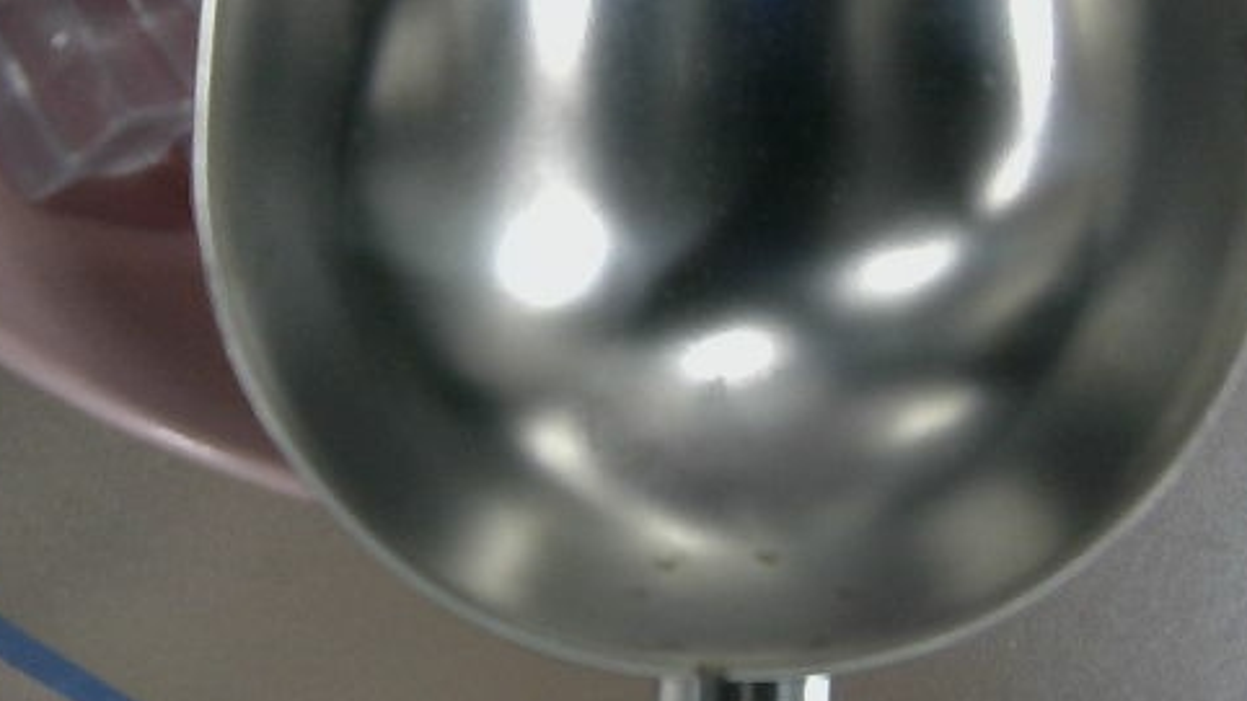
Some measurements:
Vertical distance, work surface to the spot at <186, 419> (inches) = 2.8
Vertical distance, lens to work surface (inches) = 7.7
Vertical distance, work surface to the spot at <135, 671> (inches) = 0.0
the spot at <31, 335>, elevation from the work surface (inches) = 2.8
